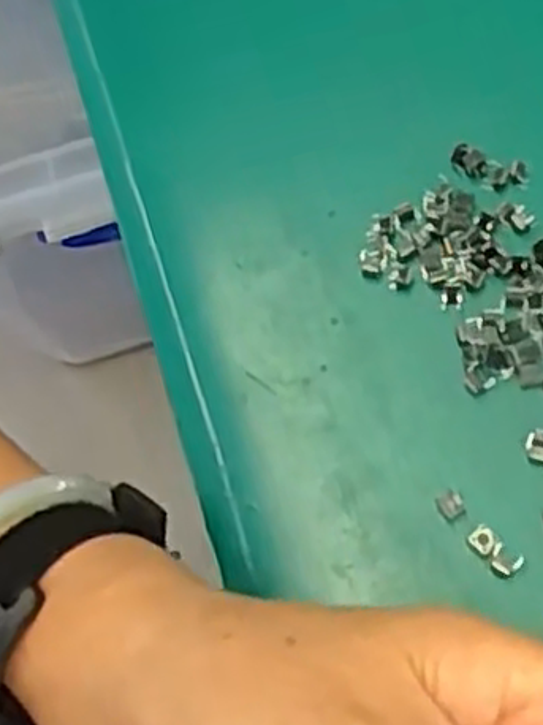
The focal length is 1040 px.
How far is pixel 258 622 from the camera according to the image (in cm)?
24.6

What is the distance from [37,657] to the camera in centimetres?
27.3

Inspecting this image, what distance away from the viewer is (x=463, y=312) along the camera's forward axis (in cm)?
31.8

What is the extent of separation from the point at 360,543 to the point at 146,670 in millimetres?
77

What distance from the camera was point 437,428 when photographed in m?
0.307

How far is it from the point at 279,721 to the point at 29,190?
60.6 centimetres

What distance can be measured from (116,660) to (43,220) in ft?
1.864

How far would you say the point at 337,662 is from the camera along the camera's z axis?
23.0cm

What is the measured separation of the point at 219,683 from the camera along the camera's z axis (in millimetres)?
237

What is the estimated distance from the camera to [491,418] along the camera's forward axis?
304 mm

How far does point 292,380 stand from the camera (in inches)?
12.52

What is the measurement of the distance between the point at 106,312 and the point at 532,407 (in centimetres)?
80.6

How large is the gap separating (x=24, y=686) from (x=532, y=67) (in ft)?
1.095

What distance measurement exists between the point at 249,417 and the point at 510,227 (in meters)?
0.101

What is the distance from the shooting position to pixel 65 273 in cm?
104.4

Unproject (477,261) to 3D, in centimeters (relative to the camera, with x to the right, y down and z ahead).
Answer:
(6.4, -3.1, 31.8)

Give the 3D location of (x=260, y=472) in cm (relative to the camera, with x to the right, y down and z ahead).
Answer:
(-0.2, 3.1, 31.1)

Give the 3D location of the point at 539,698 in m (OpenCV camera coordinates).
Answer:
(0.058, 0.071, 0.230)
